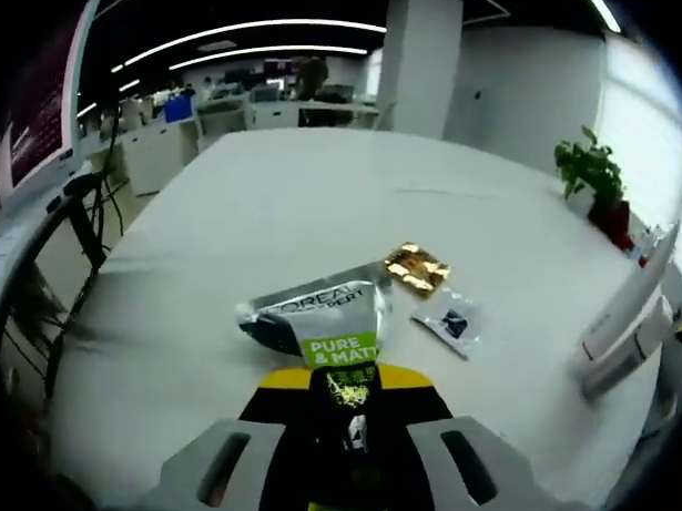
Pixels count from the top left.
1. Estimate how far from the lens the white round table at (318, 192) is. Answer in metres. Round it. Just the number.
0.3
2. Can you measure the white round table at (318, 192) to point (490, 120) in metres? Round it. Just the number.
3.2
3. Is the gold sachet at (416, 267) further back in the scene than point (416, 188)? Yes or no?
No.
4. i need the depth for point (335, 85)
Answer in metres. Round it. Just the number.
2.9
